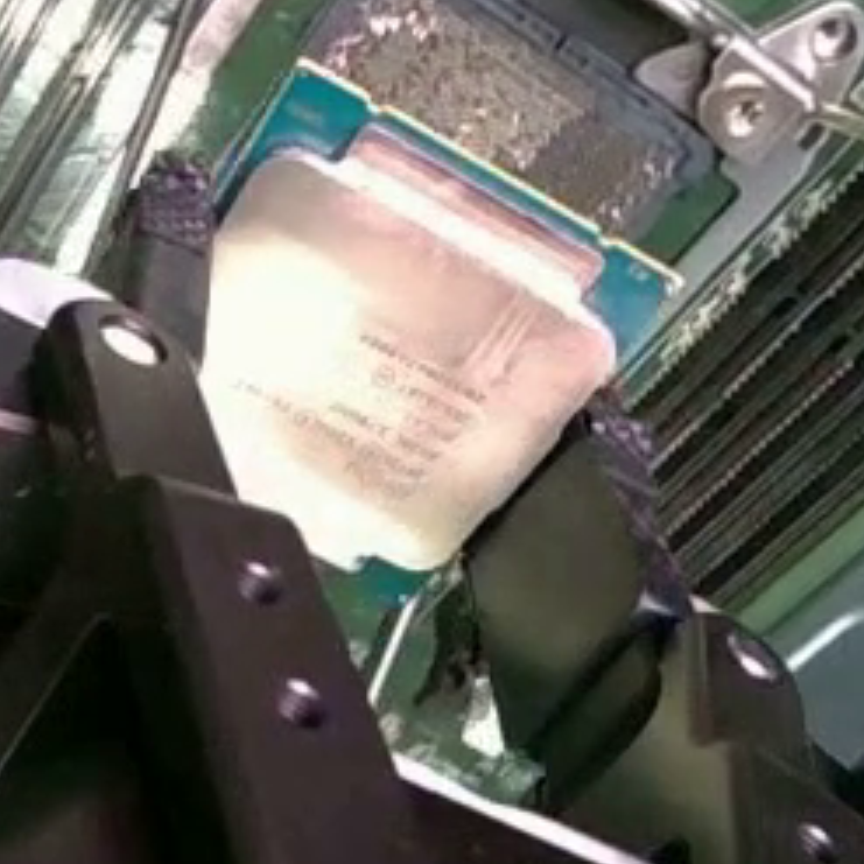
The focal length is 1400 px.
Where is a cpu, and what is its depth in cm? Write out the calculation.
Pixel: (376, 407)
Opposite edges: (219, 221), (545, 450)
Size in the image = sqrt((545 - 219)^2 + (450 - 221)^2) = 398 px
Physical size ≈ 4.3 cm
Distance from the camera = focal length * physical size / size in the image = 1400 * 4.3 / 398 = 15.1 cm
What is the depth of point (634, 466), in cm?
14.5
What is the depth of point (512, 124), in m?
0.175
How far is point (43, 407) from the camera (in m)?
0.107
